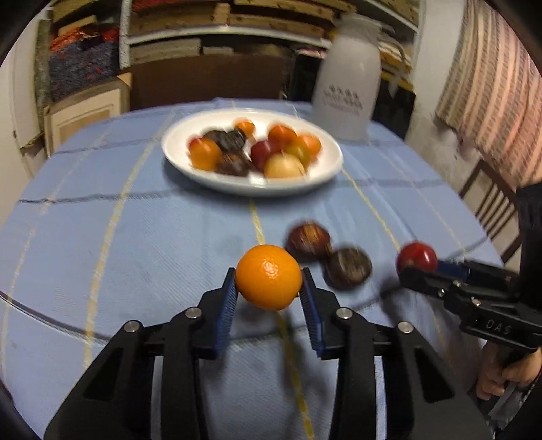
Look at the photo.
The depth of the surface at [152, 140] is 31.3 centimeters.
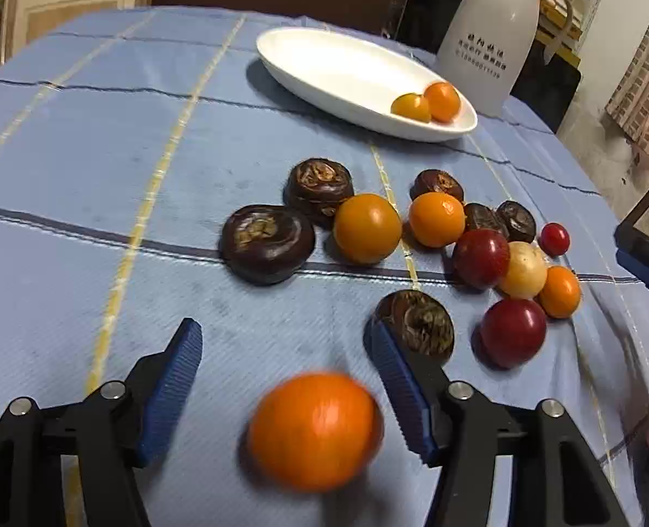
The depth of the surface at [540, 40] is 97.3 centimeters.
